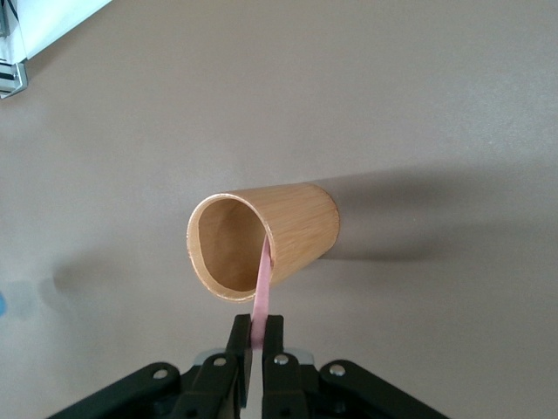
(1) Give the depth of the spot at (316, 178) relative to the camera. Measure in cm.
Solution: Around 34.2 cm
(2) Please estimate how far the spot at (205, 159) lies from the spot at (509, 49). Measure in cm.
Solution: Around 31.2 cm
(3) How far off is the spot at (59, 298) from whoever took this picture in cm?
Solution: Around 61.9 cm
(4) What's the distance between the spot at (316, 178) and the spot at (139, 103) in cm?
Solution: Around 27.6 cm
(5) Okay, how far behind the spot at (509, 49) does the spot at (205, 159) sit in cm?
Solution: Around 15.7 cm
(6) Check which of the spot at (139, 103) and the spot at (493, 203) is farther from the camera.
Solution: The spot at (139, 103)
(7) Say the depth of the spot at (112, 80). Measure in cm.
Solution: Around 47.2 cm
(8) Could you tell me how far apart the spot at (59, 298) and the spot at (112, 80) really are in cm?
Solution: Around 41.4 cm
